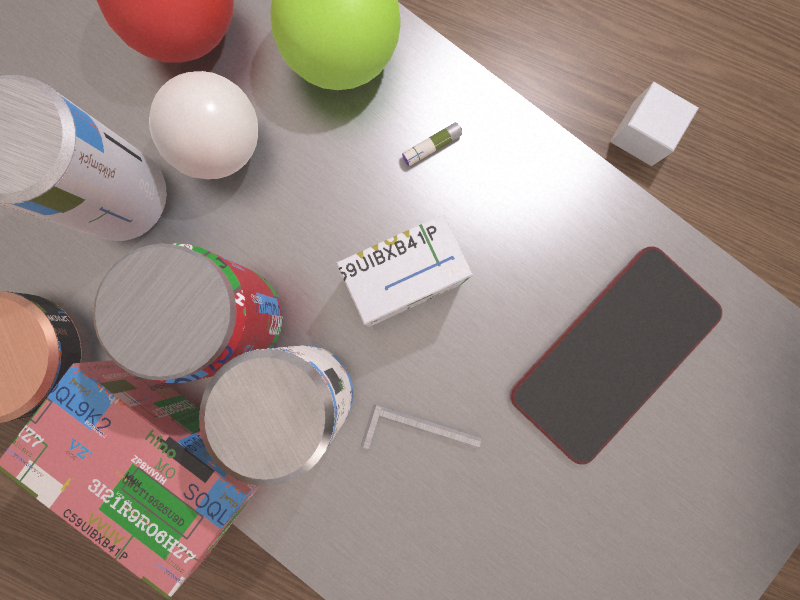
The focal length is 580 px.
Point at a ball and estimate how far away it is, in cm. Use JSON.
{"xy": [203, 125], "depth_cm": 34.5}
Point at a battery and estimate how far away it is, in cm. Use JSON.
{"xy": [432, 143], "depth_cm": 39.9}
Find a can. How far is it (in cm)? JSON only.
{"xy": [73, 166], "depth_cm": 29.2}
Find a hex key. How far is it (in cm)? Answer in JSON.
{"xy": [413, 424], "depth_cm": 39.0}
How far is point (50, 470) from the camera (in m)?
0.322
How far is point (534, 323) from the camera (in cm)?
40.2
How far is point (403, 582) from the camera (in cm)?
39.0
